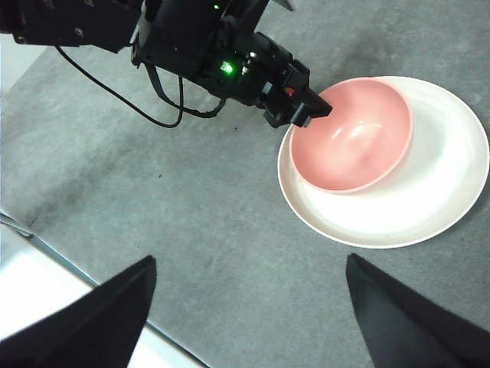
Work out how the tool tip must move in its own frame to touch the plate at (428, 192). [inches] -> 6.7 in to the right, 2.3 in down and 8.1 in forward
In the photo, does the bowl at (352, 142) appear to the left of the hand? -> no
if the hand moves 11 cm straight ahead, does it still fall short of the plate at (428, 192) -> yes
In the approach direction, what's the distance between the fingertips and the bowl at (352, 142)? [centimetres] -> ~27.4 cm
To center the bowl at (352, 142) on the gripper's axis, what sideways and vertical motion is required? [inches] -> 4.5 in to the right and 1.0 in down
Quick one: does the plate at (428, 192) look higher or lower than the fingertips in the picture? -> higher
